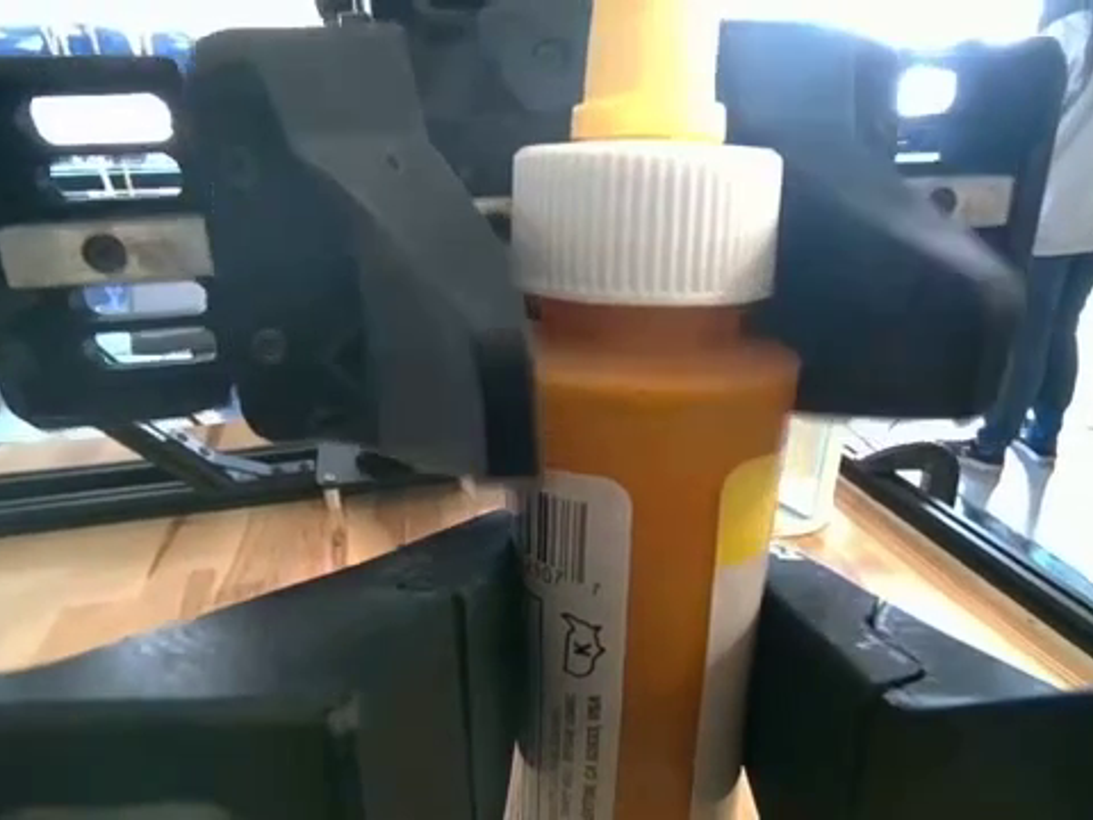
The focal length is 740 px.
how long is the white cap actually, not in the image Answer: 2.6 centimetres
Give me the width of the white cap, please. Answer: 1.4 centimetres
camera to the white cap distance pls Answer: 6.6 centimetres
